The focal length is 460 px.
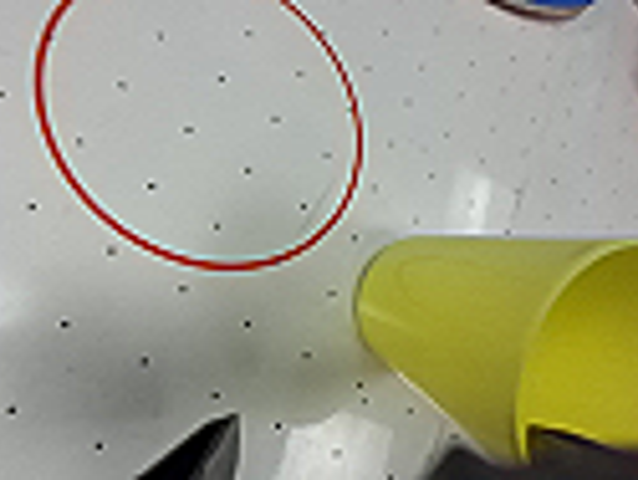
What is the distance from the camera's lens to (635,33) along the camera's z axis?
35.3 cm

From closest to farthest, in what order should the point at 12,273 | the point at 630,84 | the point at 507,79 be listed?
1. the point at 12,273
2. the point at 507,79
3. the point at 630,84

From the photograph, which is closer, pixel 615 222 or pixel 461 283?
pixel 461 283

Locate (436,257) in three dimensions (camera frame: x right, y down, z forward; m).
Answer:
(0.041, 0.006, 0.164)

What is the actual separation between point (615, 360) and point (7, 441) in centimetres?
18.6

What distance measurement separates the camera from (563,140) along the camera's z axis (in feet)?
0.919

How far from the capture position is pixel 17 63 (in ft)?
0.473

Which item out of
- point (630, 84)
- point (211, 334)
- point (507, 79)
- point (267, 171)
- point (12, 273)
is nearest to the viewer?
point (12, 273)

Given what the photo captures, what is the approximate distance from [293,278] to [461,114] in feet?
0.434

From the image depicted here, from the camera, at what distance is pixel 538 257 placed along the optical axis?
0.444ft

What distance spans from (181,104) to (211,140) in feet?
0.055

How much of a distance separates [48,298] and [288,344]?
3.13 inches

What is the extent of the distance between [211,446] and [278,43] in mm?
158

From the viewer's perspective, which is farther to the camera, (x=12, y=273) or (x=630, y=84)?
(x=630, y=84)

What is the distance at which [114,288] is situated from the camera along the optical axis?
5.69 inches

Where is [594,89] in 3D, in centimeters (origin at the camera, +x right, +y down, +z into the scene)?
(18.0, -9.9, 30.9)

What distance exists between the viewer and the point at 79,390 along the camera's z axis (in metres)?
0.134

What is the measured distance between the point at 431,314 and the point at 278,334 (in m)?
0.055

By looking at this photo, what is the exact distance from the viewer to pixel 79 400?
13.3 centimetres

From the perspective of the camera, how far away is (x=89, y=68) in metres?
0.155

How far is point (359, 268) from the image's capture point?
19.1 centimetres

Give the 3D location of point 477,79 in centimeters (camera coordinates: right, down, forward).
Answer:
(8.5, -8.7, 25.3)

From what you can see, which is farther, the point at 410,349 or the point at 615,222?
the point at 615,222
